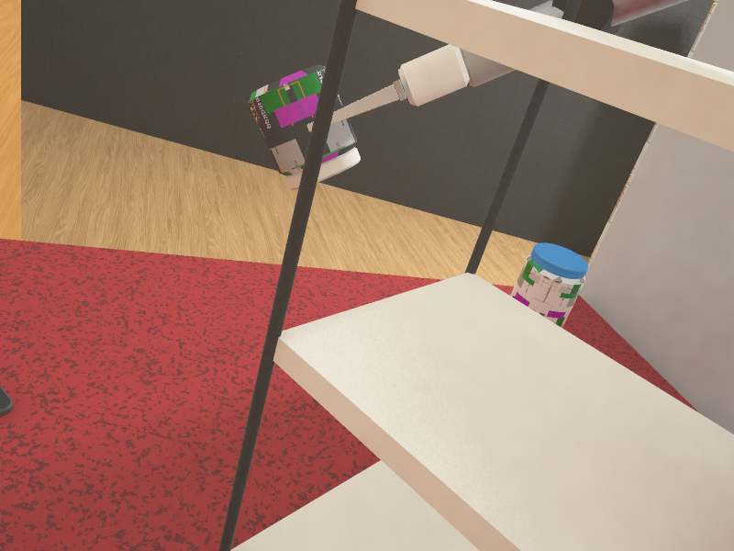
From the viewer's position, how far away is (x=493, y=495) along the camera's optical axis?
283 mm

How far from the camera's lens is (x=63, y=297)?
0.672 m

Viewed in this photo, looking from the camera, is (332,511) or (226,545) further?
(332,511)

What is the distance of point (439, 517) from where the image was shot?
0.517 m

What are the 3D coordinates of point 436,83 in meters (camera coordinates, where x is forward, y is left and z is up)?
(0.530, -0.060, 0.166)

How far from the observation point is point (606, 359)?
42.4 centimetres

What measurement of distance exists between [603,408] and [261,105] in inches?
15.44

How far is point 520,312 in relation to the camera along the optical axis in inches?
17.79

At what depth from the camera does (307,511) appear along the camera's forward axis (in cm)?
48.7

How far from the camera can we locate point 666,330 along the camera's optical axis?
34.79 inches

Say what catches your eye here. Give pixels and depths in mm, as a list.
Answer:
- jar (550,281): 791 mm

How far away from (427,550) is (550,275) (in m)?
0.421

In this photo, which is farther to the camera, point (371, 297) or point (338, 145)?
point (371, 297)

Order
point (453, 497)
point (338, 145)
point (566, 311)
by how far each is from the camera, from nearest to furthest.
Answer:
point (453, 497) → point (338, 145) → point (566, 311)

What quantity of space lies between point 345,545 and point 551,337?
0.221 m

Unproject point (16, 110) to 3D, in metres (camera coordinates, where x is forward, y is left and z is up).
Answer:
(1.420, 0.808, 0.380)

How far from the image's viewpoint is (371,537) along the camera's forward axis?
0.481 metres

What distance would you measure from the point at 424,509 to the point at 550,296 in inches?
14.87
